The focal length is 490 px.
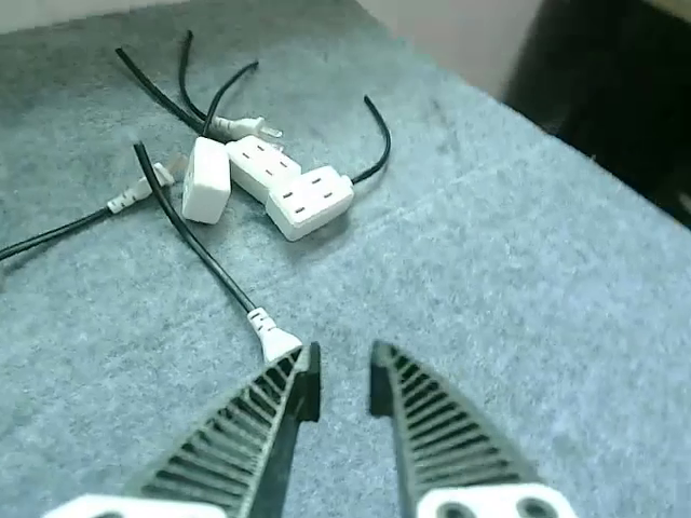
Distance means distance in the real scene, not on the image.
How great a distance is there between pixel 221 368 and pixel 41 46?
1.039 feet

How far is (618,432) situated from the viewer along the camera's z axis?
0.274 metres

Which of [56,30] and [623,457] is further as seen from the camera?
[56,30]

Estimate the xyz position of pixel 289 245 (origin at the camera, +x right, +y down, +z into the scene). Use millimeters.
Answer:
(-44, -9, 309)

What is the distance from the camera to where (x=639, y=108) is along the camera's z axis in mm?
1081

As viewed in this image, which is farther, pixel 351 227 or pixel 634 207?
pixel 634 207

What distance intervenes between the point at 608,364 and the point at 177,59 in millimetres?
398

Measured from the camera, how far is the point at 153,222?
29.6cm

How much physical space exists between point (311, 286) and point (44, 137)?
0.206 metres

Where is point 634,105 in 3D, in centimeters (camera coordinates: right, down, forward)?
(61.2, -34.4, 108.5)

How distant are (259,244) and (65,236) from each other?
0.108 m

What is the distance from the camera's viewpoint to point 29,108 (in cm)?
33.8

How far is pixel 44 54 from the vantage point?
37.7cm

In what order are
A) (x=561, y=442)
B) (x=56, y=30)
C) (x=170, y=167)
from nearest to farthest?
(x=561, y=442), (x=170, y=167), (x=56, y=30)

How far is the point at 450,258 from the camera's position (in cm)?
33.1

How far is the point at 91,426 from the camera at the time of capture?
0.215m

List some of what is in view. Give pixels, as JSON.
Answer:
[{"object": "black cord", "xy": [194, 244]}]

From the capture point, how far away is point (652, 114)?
106.6 centimetres
